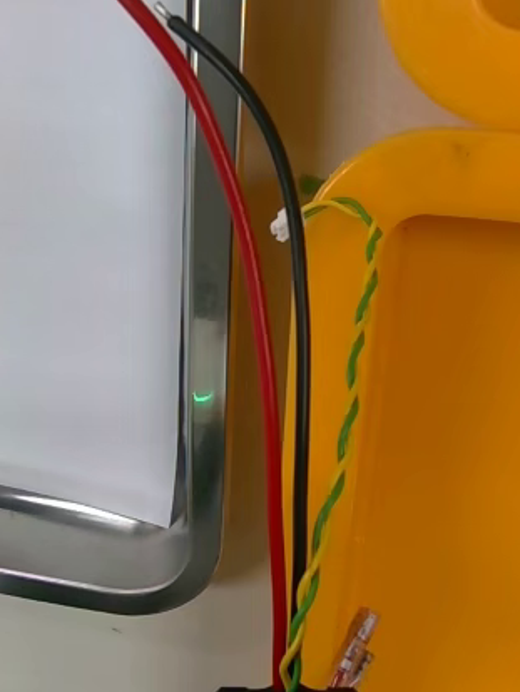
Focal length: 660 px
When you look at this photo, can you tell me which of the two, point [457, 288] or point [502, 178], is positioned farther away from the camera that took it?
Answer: Point [457, 288].
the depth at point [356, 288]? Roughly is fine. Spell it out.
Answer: Thirteen centimetres.
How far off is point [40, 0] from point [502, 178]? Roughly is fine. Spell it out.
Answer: Fourteen centimetres.
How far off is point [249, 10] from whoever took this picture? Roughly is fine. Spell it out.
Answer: Eighteen centimetres.
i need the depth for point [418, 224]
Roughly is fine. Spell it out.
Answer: Nineteen centimetres.
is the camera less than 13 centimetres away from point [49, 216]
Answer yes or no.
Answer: No.
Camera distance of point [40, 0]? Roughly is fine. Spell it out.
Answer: Nineteen centimetres.
